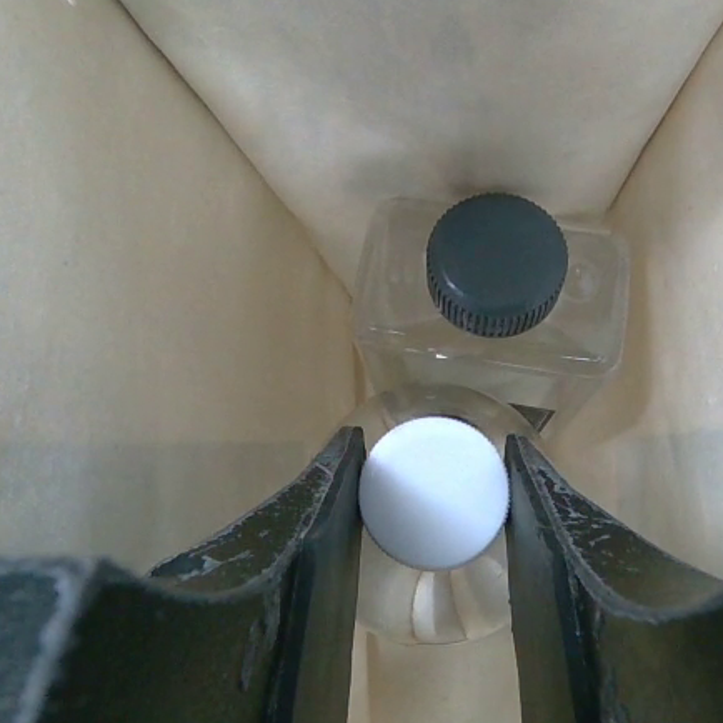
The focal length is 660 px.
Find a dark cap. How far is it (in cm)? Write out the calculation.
Pixel: (498, 249)
Edge pixels: (497, 194), (497, 337)
Size in pixels = 337 − 194 = 143 px
True size ≈ 3.5 cm
Depth = focal length × true size / size in pixels = 660 × 3.5 / 143 = 16.2 cm
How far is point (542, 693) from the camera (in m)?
0.09
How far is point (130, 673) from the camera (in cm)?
4.2
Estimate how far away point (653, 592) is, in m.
0.07
